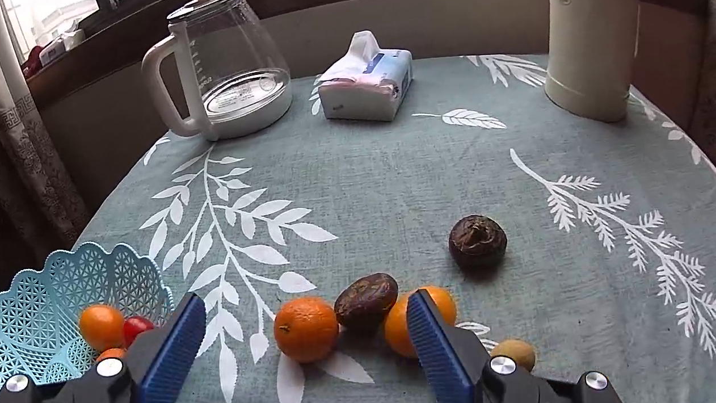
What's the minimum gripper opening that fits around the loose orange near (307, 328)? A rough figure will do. 4 centimetres
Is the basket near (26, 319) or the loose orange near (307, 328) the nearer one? the loose orange
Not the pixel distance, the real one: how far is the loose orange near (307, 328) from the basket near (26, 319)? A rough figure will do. 26 centimetres
